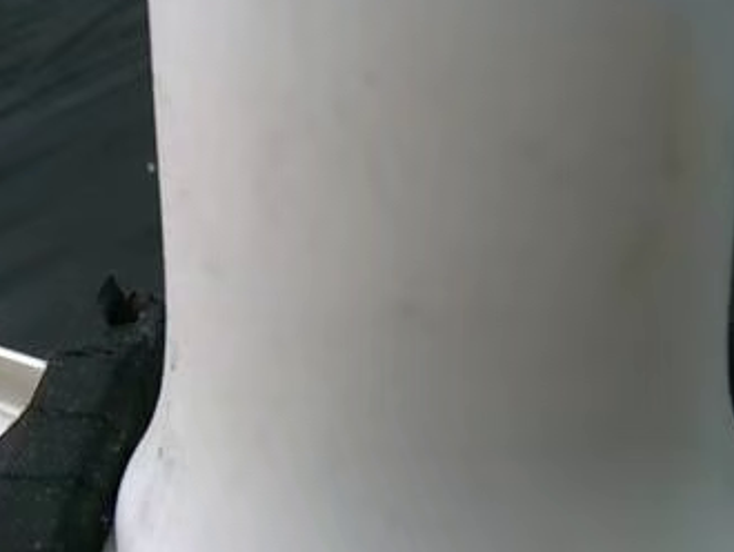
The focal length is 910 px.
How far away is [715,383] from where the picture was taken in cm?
6.3

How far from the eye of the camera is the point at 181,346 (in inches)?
2.40

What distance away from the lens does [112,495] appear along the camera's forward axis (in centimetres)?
6.8

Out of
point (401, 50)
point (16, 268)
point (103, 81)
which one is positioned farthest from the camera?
point (103, 81)

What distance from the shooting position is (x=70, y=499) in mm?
65

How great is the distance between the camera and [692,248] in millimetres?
58

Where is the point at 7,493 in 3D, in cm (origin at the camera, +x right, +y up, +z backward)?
(-2.6, -1.6, -6.6)

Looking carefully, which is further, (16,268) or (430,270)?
(16,268)

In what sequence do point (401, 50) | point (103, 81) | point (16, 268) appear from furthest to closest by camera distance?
point (103, 81)
point (16, 268)
point (401, 50)

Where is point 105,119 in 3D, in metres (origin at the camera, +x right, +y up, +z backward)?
(-0.123, 0.074, -0.419)

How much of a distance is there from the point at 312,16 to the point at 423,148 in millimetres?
10

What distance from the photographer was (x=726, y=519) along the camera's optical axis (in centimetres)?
6.2

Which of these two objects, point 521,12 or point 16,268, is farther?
point 16,268

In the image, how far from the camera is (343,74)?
5.4 cm

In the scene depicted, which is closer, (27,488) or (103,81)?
(27,488)

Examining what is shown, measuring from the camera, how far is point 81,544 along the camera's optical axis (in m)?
0.06

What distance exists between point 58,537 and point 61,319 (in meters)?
0.27

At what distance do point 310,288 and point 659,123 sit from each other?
2.4 cm

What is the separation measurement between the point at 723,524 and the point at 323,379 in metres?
0.03

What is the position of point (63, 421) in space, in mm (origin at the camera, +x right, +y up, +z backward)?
(-24, -12, -72)

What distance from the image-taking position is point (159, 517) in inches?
2.47

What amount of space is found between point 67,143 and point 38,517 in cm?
37.8

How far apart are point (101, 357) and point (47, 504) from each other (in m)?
0.02
